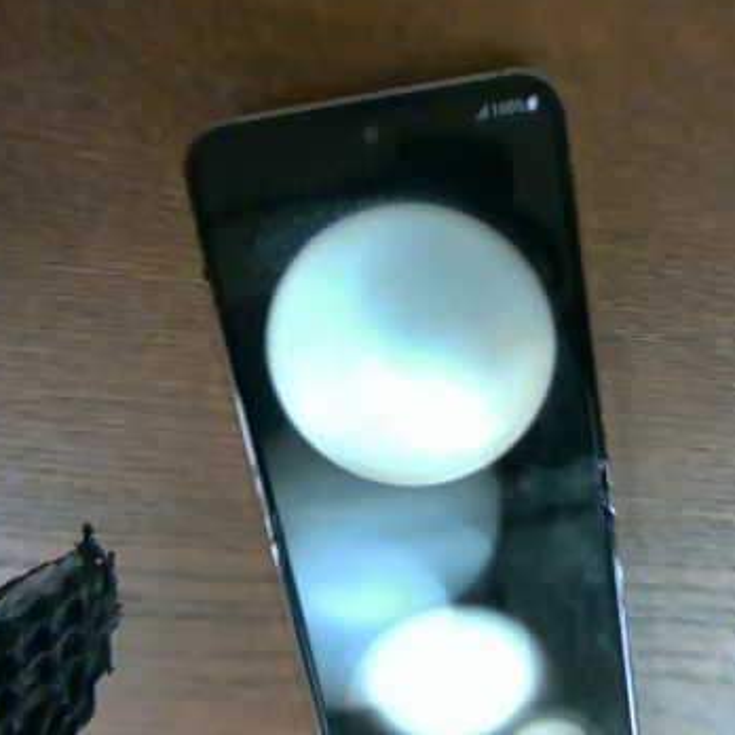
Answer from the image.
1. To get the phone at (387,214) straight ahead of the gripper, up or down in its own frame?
up
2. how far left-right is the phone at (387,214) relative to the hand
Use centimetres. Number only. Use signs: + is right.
-1.1
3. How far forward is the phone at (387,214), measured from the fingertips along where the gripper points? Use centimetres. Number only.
6.4
